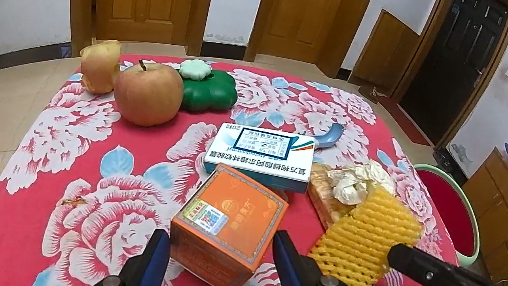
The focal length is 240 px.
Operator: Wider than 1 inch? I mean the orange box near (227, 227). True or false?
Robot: True.
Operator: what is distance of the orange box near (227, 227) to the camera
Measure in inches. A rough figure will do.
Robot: Its depth is about 4 inches.
